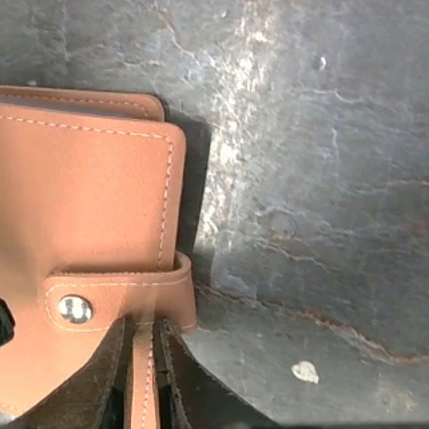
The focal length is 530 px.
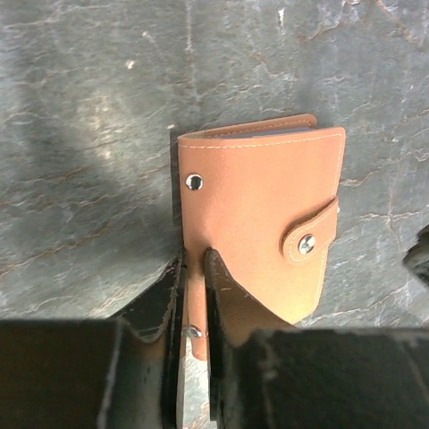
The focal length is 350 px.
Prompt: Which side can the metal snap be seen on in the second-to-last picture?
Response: left

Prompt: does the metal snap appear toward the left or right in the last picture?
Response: right

